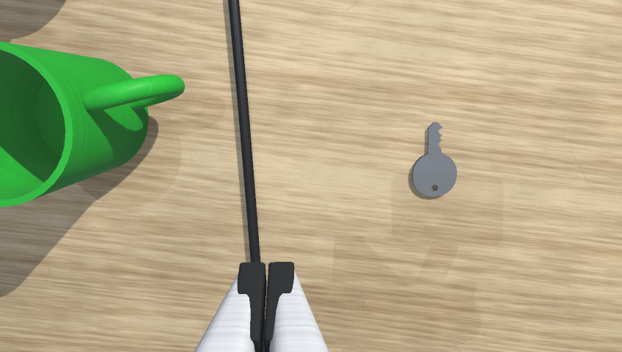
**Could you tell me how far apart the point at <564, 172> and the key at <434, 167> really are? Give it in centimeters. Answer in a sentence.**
The estimated distance from the key at <434, 167> to the point at <564, 172> is 8.2 centimetres.

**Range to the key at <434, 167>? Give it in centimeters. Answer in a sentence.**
In camera coordinates, the key at <434, 167> has a depth of 27.4 centimetres.

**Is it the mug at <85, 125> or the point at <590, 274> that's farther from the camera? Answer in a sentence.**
Checking the mug at <85, 125> against the point at <590, 274>, the farther from the camera turns out to be the point at <590, 274>.

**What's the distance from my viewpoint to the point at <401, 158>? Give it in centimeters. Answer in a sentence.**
The point at <401, 158> appears at a camera distance of 27.6 centimetres.

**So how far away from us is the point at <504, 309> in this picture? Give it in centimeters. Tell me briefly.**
The scene depth at the point at <504, 309> is 29.4 centimetres.

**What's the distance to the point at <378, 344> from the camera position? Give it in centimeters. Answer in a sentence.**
The point at <378, 344> has a depth from the camera of 29.8 centimetres.

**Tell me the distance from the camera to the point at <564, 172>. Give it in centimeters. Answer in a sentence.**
The point at <564, 172> appears at a camera distance of 27.8 centimetres.

